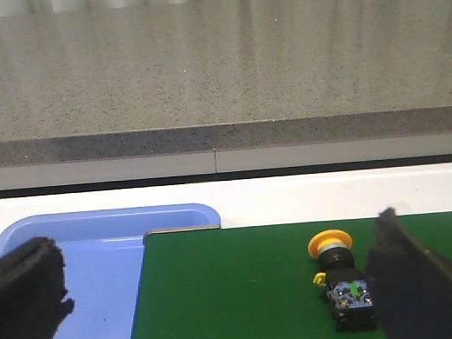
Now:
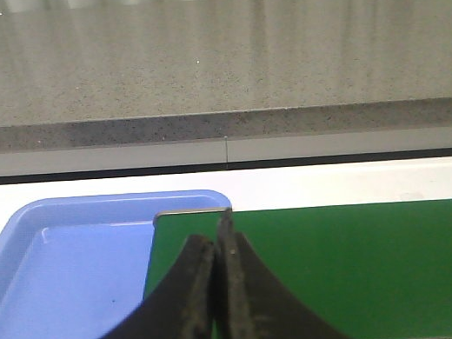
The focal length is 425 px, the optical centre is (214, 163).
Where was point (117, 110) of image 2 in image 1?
[105, 124]
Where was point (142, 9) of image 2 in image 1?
[128, 14]
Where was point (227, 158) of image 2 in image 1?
[216, 169]
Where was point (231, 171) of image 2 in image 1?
[220, 182]
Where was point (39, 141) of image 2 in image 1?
[27, 156]
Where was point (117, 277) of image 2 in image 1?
[109, 296]
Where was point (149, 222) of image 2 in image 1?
[141, 238]
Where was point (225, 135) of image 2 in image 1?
[214, 147]
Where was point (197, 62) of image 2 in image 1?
[185, 70]
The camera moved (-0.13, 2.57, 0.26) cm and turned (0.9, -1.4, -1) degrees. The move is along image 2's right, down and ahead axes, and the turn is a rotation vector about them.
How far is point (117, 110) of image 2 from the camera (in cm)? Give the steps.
Same point in image 1: (105, 124)
Lens distortion: small
Corrected for the turn = (105, 124) rotated by (-0.9, 1.4, 1) degrees = (117, 129)
Parallax in y = 129 − 110 = 19 px
Pixels from centre = 129 − 163 = -34 px
Depth = (focal length × move down − pixels from centre × move ahead) / parallax = (425 × 2.57 − (-34) × 0.26) / 19 = (1092.25 − (-8.84)) / 19 = 1101.09 / 19 = 58.0 cm
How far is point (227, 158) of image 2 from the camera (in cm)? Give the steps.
Same point in image 1: (216, 169)
Lens distortion: small
Corrected for the turn = (216, 169) rotated by (-0.9, 1.4, 1) degrees = (226, 176)
Parallax in y = 176 − 158 = 18 px
Pixels from centre = 176 − 163 = 13 px
Depth = (focal length × move down − pixels from centre × move ahead) / parallax = (425 × 2.57 − 13 × 0.26) / 18 = (1092.25 − 3.38) / 18 = 1088.87 / 18 = 60.5 cm
